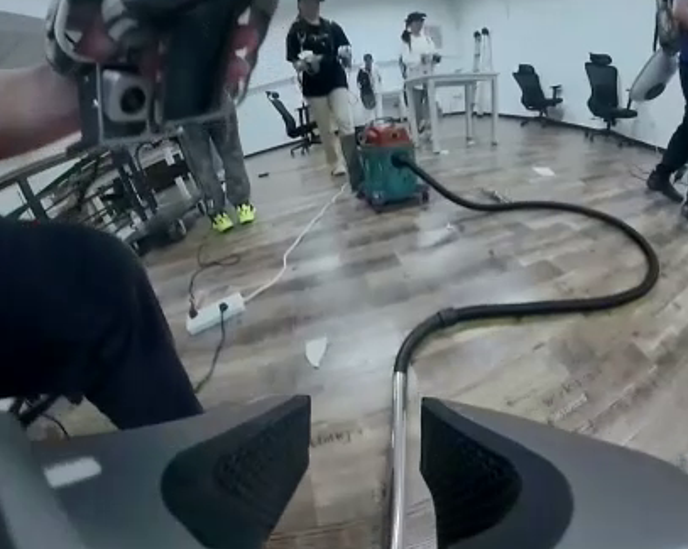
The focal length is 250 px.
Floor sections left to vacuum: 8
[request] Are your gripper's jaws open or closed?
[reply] Open
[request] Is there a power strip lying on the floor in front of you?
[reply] Yes, a power strip is lying on the floor.
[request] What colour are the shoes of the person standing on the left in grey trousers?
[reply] Bright neon yellow
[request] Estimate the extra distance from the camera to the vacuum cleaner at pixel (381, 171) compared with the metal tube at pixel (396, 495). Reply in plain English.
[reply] The vacuum cleaner at pixel (381, 171) sits 928 millimetres further back.
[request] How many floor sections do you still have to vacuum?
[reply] 8 sections
